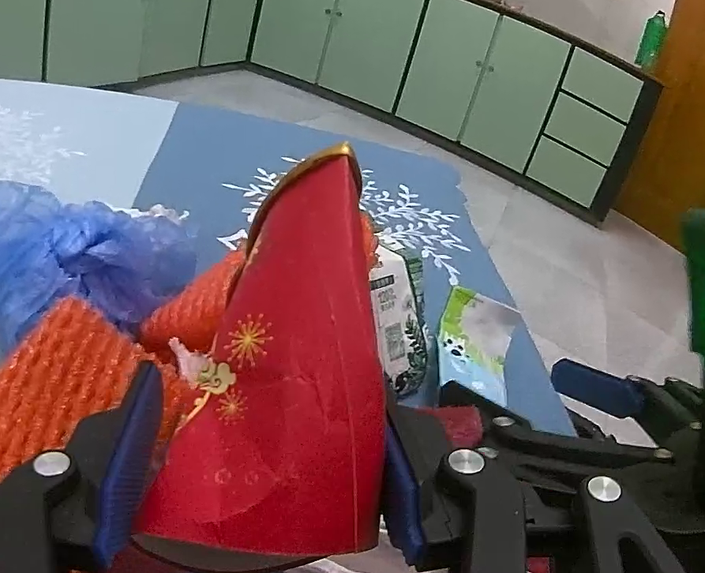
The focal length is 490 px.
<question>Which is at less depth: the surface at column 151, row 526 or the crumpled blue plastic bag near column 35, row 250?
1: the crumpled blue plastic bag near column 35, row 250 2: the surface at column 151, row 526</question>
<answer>2</answer>
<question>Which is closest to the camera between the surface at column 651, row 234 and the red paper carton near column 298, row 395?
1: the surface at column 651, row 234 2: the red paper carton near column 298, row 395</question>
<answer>2</answer>
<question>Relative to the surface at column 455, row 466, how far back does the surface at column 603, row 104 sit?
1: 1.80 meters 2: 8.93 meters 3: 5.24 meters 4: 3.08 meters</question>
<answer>1</answer>
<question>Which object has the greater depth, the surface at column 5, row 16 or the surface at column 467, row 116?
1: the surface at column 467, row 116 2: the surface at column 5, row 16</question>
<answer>1</answer>
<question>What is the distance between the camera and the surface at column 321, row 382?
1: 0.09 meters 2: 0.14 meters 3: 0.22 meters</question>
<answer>1</answer>
